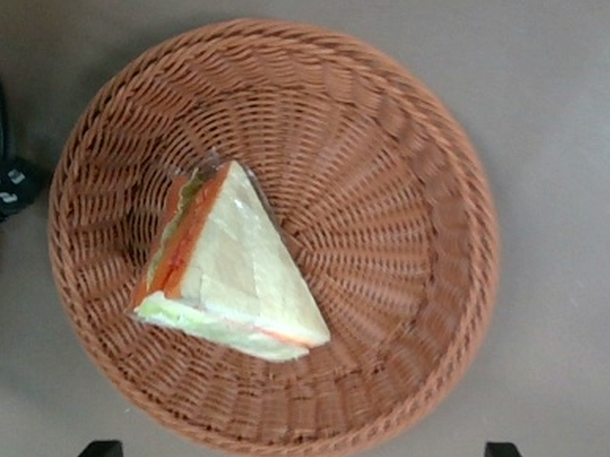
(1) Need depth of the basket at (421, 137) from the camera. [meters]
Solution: 0.381
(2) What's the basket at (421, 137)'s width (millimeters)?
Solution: 292
